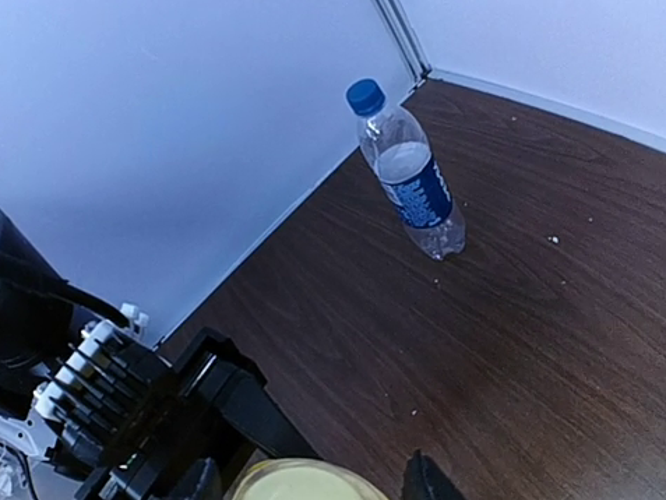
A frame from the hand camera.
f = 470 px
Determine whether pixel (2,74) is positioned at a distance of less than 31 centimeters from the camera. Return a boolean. False
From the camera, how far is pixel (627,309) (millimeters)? Looks like 399 millimeters.
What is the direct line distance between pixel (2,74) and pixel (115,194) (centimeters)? It comes to 22.8 centimeters.
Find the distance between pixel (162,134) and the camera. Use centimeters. Its depth is about 60.7 centimeters.
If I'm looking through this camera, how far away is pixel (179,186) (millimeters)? I'd estimate 654 millimeters.
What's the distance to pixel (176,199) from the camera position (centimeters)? About 66.0 centimeters.
